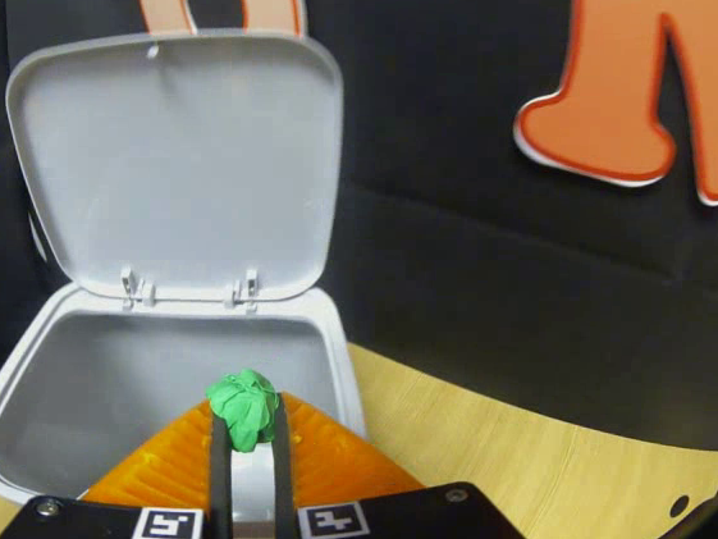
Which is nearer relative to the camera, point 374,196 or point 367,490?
point 367,490

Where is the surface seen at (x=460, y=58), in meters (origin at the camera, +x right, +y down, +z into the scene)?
(0.101, -0.196, 0.306)

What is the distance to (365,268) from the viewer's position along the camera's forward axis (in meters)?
0.469

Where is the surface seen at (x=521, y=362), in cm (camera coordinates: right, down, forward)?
(21.7, 13.8, 49.3)

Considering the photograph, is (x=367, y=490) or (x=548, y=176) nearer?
(x=367, y=490)

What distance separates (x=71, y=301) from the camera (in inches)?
9.65

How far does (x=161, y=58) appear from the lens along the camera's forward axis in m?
0.159

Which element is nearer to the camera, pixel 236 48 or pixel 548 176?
pixel 236 48

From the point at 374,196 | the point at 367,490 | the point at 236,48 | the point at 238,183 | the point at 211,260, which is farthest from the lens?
the point at 374,196

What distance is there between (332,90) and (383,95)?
178 mm

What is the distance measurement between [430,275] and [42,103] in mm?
393

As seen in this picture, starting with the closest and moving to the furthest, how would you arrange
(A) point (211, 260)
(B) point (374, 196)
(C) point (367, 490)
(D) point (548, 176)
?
(C) point (367, 490) < (A) point (211, 260) < (D) point (548, 176) < (B) point (374, 196)

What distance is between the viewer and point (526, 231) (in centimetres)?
38.7

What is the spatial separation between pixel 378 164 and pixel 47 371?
13.86 inches

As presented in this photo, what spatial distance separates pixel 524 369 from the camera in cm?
49.9

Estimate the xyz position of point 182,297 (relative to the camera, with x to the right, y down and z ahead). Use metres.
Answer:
(-0.125, 0.025, 0.275)

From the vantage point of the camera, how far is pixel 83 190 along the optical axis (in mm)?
201

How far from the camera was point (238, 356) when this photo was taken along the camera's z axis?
30.8cm

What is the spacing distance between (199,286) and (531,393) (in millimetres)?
485

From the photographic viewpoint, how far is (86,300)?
0.252 meters

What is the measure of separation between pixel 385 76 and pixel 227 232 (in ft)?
0.739

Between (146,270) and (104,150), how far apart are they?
10.6 centimetres

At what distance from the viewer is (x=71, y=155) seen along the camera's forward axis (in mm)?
183
